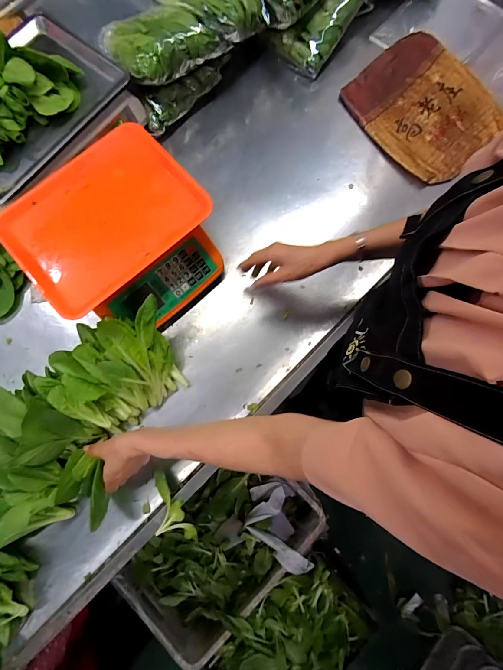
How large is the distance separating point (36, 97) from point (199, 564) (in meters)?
1.214

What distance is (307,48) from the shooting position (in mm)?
674

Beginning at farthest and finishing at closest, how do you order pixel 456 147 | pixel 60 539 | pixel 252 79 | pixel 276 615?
pixel 276 615
pixel 252 79
pixel 456 147
pixel 60 539

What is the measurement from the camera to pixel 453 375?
0.696 feet

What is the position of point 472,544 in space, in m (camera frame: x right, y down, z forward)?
(0.116, 0.109, 0.163)

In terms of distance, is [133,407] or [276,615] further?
[276,615]

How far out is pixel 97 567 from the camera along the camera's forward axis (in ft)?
1.681

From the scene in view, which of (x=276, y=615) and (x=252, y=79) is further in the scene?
(x=276, y=615)

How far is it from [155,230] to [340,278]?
34.2 cm

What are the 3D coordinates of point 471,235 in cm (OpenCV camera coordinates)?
(16.8, -7.6, 24.4)

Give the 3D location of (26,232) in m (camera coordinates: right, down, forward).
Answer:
(-0.365, -0.166, 0.528)

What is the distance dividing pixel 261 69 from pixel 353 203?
1.179 feet

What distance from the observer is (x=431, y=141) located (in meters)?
0.647

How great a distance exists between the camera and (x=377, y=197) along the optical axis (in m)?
0.654

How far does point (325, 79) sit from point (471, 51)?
325mm

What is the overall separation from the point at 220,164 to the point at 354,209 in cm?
29.4

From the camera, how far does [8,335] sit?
0.605 m

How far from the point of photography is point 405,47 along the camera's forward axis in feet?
2.207

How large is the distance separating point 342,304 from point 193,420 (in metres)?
0.348

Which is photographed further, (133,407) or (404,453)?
(133,407)

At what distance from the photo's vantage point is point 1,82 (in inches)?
21.34

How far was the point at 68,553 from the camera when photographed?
1.749ft

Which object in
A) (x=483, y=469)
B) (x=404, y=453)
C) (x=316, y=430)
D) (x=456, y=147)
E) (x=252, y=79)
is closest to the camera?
(x=483, y=469)
